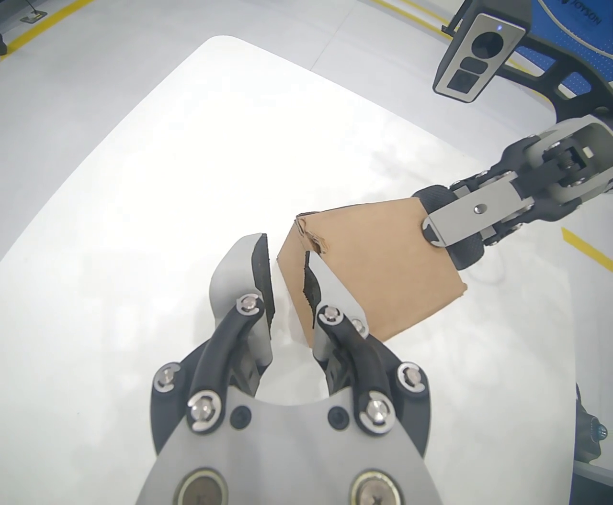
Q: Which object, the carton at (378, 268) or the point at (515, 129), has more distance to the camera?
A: point at (515, 129)
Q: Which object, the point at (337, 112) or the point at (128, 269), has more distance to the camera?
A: point at (337, 112)
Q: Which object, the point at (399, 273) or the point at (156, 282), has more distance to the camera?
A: point at (156, 282)
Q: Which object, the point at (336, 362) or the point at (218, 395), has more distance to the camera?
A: point at (336, 362)
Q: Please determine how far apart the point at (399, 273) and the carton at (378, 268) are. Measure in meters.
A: 0.013
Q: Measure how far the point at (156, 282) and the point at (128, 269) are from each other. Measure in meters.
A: 0.025
